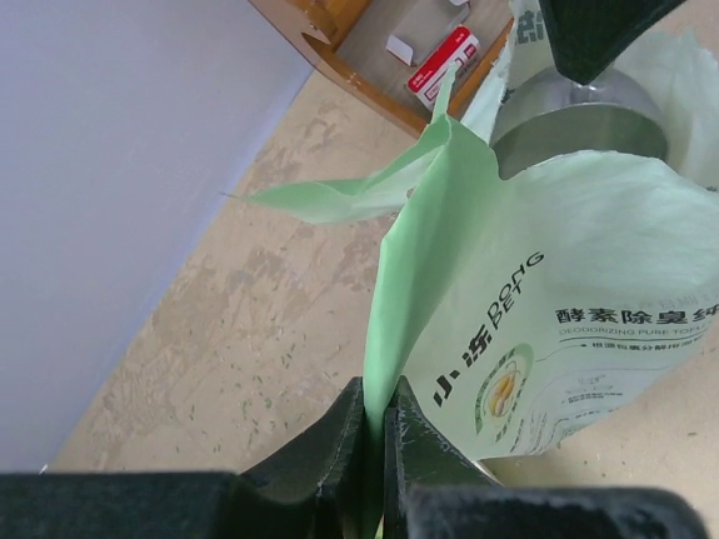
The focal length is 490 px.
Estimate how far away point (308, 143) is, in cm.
52.0
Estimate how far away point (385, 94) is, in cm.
43.8
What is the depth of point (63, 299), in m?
0.514
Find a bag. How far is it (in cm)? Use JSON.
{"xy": [657, 236], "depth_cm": 15.9}
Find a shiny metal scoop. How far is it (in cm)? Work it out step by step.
Location: (554, 115)
Edge pixels: (496, 127), (658, 107)
Size in pixels = sqrt((658 - 496)**2 + (127 - 107)**2) = 163 px
True size ~ 5.9 cm
Distance = focal length * true size / size in pixels = 490 * 5.9 / 163 = 17.7 cm
